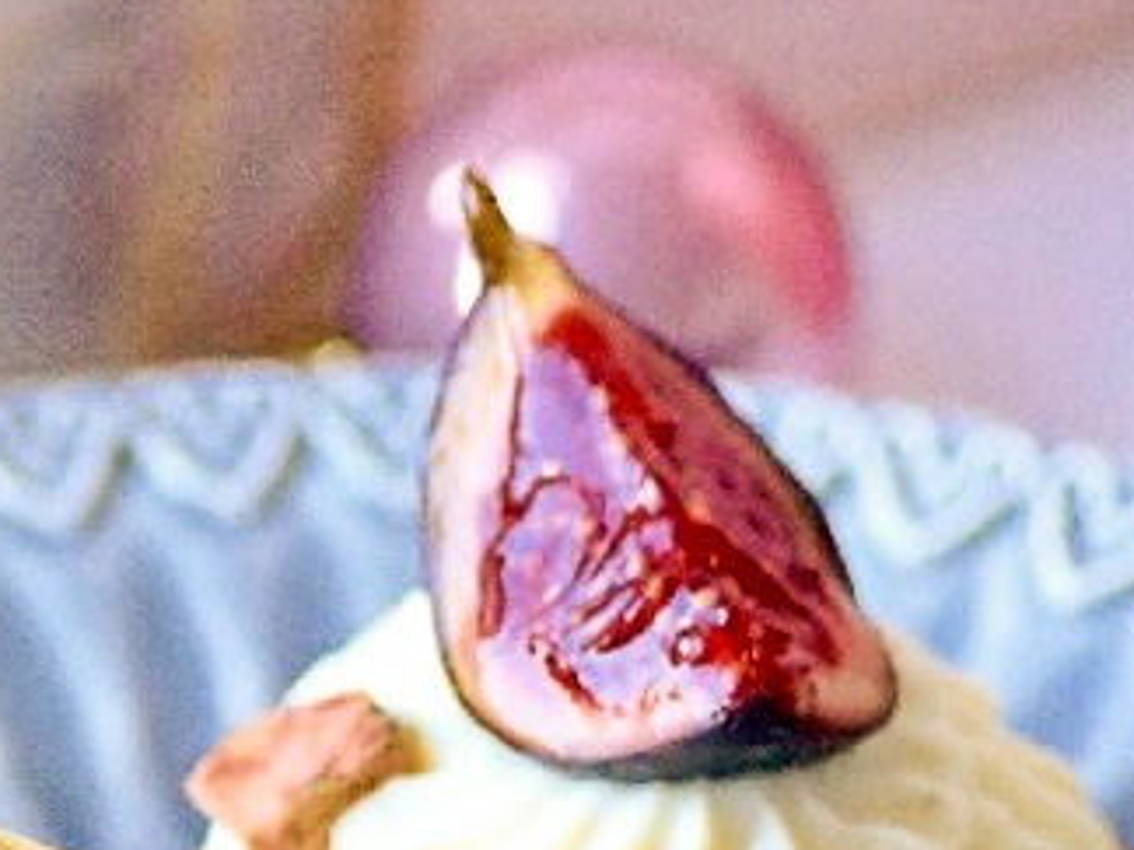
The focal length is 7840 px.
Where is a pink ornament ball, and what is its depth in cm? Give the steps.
Position in the image: (621, 211)
Edges: (376, 180), (845, 236)
Size in pixels = √((845 − 376)² + (236 − 180)²) = 472 px
Physical size ≈ 3.8 cm
Distance from the camera = focal length × physical size ÷ size in pixels = 7840 × 3.8 ÷ 472 = 63.1 cm
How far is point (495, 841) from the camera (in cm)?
54.5
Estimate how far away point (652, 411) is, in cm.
54.9
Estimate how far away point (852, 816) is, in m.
0.546
